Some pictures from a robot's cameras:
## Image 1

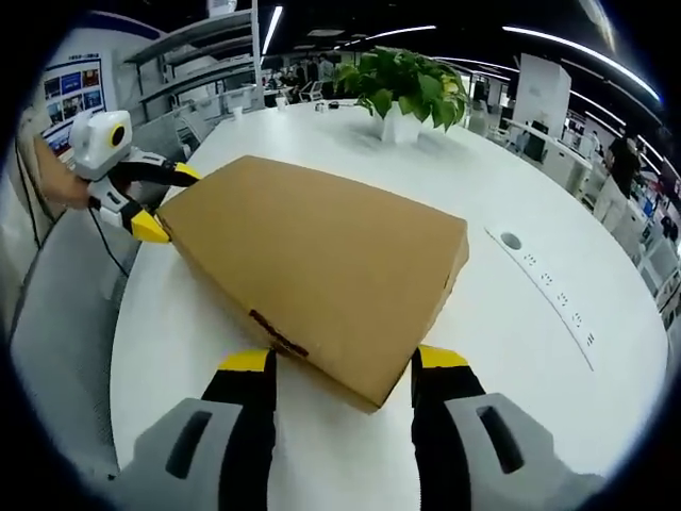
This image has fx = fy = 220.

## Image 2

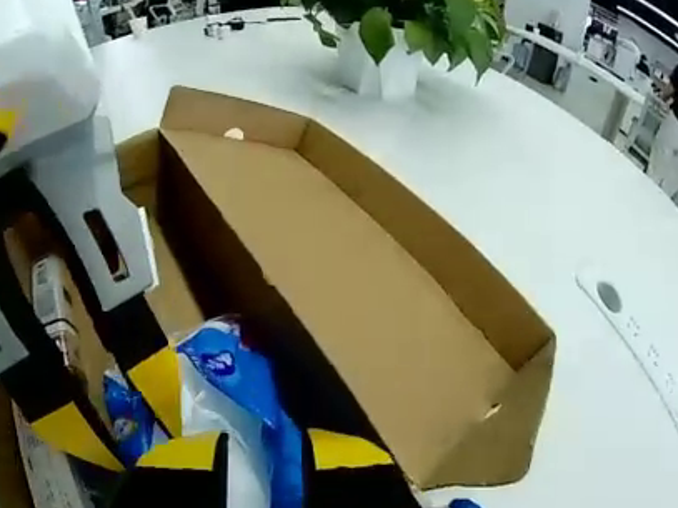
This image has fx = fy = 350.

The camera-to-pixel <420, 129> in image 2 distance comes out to 469 millimeters.
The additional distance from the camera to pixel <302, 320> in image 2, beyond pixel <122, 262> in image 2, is 35 millimeters.
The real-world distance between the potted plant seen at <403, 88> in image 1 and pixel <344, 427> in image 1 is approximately 627 millimeters.
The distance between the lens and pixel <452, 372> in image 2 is 168 millimeters.
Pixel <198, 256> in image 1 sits 144 millimeters from the camera.
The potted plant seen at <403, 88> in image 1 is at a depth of 428 millimeters.
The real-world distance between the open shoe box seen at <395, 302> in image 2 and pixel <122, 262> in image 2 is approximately 143 millimeters.
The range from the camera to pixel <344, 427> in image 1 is 135 millimeters.
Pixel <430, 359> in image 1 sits 88 millimeters from the camera.
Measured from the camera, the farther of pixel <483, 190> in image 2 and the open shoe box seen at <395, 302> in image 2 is pixel <483, 190> in image 2.
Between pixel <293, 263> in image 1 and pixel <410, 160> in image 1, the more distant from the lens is pixel <410, 160> in image 1.
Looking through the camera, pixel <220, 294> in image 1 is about 131 millimeters away.
